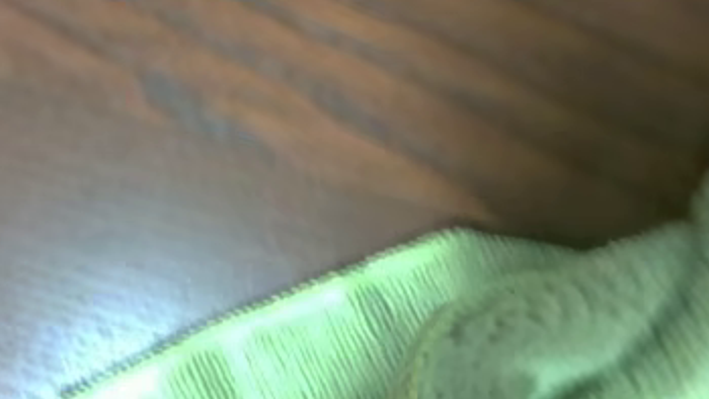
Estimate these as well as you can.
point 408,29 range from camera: 16.7 cm
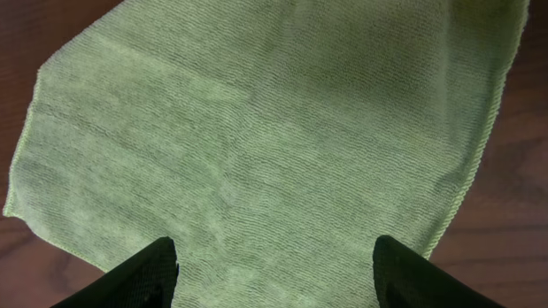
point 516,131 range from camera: 17.4 cm
